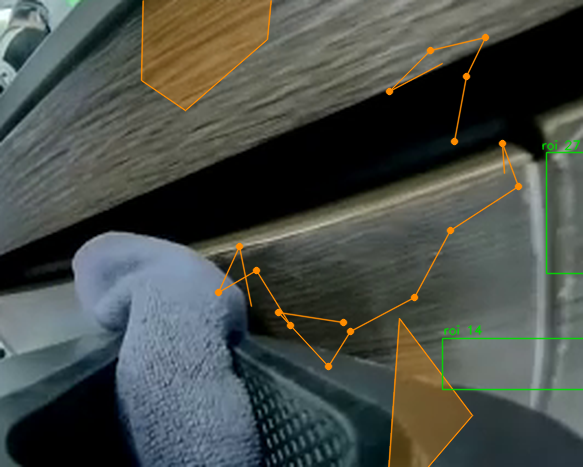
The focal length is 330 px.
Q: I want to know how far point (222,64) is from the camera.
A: Point (222,64) sits about 3.0 inches away.
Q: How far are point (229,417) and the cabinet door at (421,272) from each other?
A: I get 2.7 inches.
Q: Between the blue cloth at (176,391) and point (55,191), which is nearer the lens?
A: The blue cloth at (176,391) is closer.
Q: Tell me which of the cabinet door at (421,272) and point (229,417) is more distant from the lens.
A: Probably the cabinet door at (421,272).
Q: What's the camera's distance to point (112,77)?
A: Roughly 3.3 inches.
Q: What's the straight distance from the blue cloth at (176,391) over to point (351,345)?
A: 2.8 inches
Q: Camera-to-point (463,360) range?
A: 4.9 inches or so.
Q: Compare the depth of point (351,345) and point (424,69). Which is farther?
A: Point (351,345) is the farther one.
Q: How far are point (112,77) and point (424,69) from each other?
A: My estimate is 3.4 inches.
